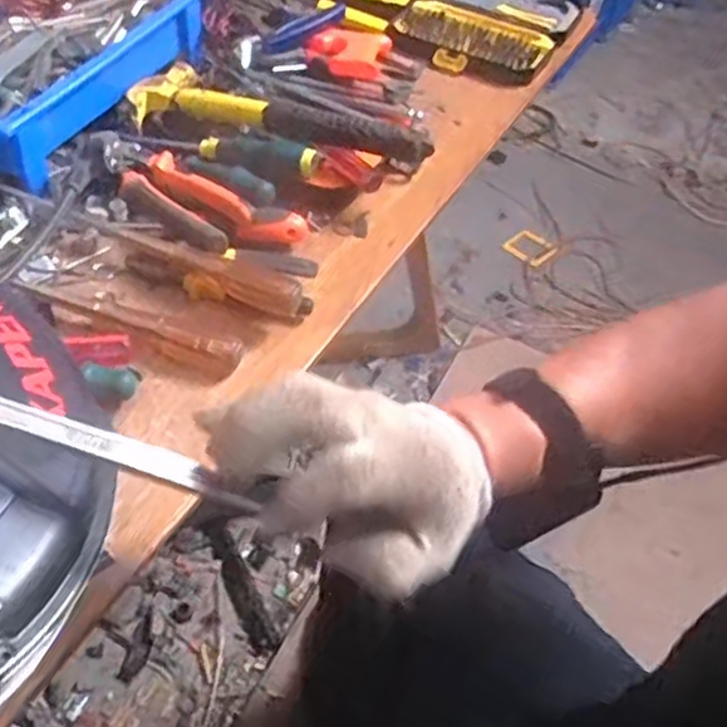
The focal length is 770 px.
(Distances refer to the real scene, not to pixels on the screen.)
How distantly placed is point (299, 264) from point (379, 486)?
1.009ft

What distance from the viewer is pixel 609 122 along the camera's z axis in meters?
2.746

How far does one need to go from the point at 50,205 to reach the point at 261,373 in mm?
252

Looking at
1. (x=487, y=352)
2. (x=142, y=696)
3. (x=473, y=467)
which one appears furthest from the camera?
(x=487, y=352)

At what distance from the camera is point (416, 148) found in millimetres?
670

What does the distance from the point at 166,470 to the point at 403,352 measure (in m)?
1.261

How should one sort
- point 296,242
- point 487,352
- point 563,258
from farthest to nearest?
point 563,258, point 487,352, point 296,242

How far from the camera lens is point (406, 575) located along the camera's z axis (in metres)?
0.376

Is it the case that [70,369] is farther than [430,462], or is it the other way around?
[70,369]

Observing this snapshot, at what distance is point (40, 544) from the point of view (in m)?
0.360

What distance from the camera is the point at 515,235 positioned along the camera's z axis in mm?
2065

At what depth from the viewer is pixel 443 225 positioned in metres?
1.942

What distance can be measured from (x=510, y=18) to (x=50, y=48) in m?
0.581

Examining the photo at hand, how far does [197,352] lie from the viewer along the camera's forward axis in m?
0.562

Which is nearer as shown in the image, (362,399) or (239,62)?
(362,399)

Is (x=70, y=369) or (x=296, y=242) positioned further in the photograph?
(x=296, y=242)

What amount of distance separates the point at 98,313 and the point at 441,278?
1.306 m

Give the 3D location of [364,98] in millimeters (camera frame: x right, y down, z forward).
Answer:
(1, -282, 809)

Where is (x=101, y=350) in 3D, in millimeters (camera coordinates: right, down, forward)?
(-187, -9, 535)

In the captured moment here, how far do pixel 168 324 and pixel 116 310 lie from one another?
4.3cm

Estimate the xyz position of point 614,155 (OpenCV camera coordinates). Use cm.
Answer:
(81.8, -68.8, 259.7)

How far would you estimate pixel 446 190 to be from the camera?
0.759 metres

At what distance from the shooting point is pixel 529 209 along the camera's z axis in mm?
2186
